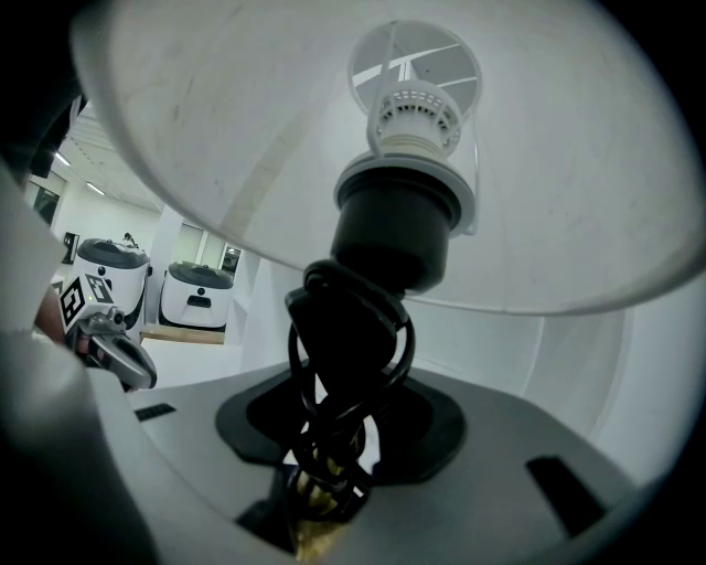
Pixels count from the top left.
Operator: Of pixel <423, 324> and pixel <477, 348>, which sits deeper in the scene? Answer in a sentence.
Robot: From the camera's viewpoint, the farther of pixel <423, 324> and pixel <477, 348> is pixel <423, 324>.
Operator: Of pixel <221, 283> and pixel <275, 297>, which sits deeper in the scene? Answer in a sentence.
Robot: From the camera's viewpoint, the farther of pixel <221, 283> and pixel <275, 297> is pixel <221, 283>.
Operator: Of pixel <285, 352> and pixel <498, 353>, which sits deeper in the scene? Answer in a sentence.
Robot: From the camera's viewpoint, the farther of pixel <285, 352> and pixel <498, 353> is pixel <285, 352>.
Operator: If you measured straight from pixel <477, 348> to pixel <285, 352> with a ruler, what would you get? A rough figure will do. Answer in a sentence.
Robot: The straight-line distance between pixel <477, 348> and pixel <285, 352> is 612 mm.
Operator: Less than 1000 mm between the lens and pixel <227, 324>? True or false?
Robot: True
